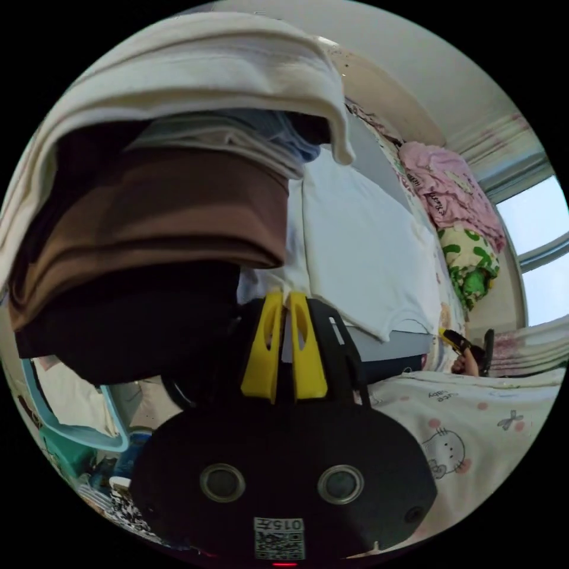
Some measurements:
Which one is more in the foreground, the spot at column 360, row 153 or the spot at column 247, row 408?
the spot at column 247, row 408

